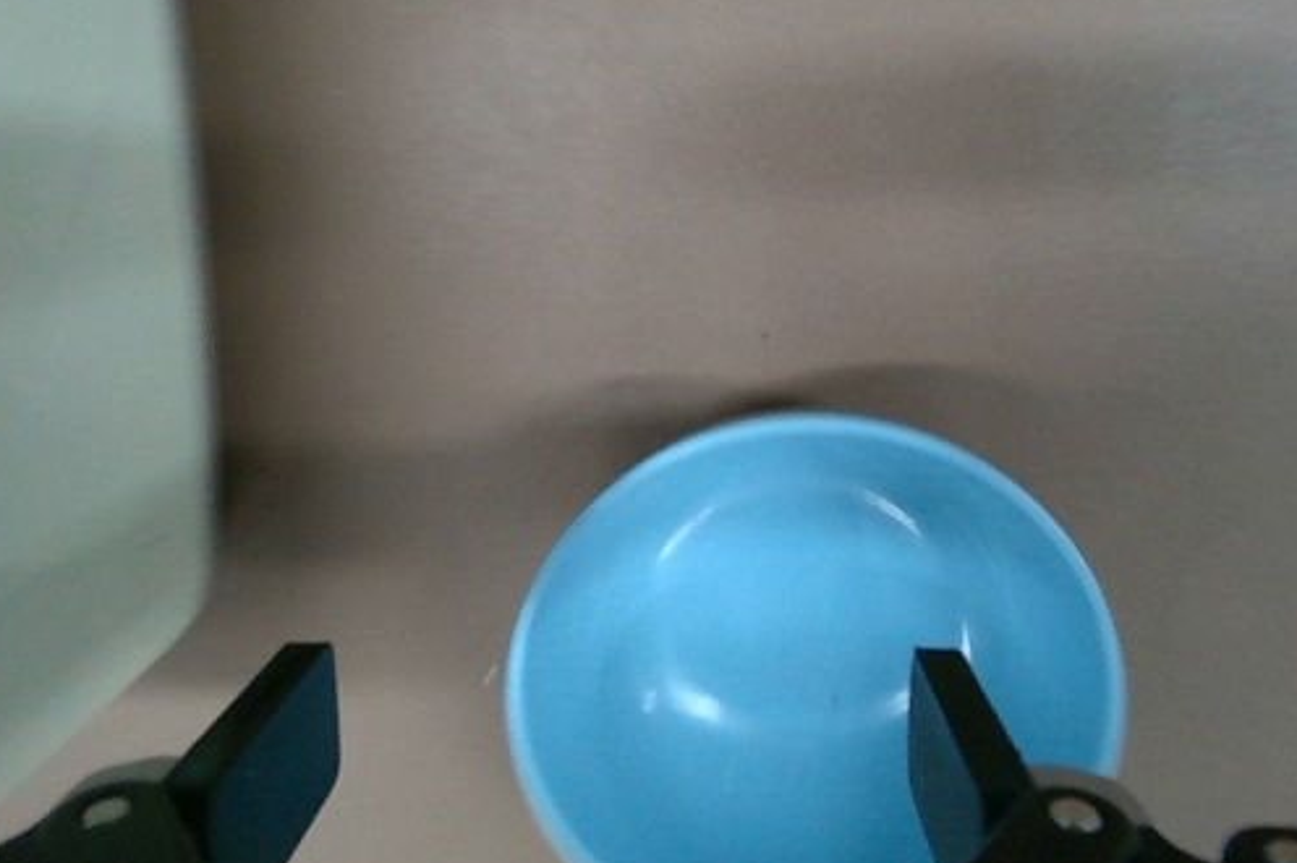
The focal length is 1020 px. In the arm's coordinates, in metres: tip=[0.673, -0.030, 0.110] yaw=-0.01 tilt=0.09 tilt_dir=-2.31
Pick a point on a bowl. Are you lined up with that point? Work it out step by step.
Bowl: at (720, 628)
Spot straight below the gripper: (663, 526)
Gap right in the image ≈ 0.013 m
Gap up in the image ≈ -0.029 m
Image right, in the arm's axes = (cos(yaw), sin(yaw)) = (cos(-0.01), sin(-0.01)) = (1.000, -0.010)
Image up, in the arm's axes = (-sin(yaw), cos(yaw)) = (0.010, 1.000)
Move = gap right * image right + gap up * image up = 0.013 * (1.000, -0.010) + (-0.029) * (0.010, 1.000) = (0.013, -0.029) m
Target = tip + move = (0.673, -0.030) + (0.013, -0.029) = (0.686, -0.059) m
Distance to move = sqrt(0.013^2 + (-0.029)^2) = 0.032 m
Lined up (within 0.02 m)? 0.032 >= 0.02, so no
